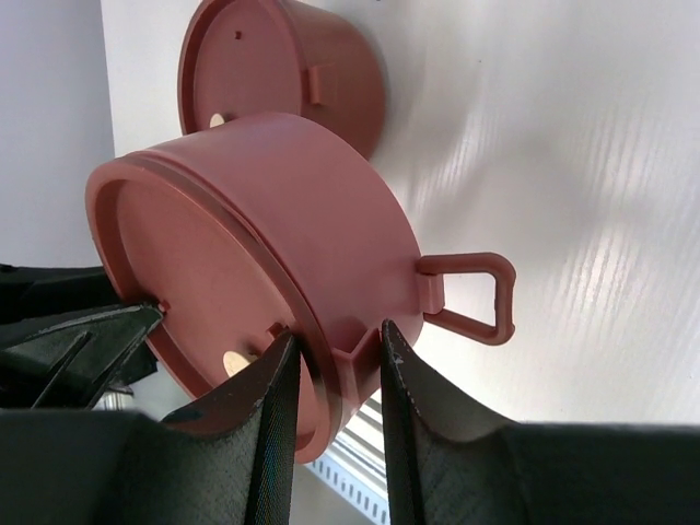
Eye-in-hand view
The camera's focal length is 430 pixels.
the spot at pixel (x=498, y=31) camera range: 0.262 m
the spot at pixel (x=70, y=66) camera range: 0.660 m
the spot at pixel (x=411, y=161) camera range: 0.323 m
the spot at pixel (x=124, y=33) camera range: 0.580 m
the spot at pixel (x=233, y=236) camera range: 0.129 m
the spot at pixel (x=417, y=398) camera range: 0.082 m
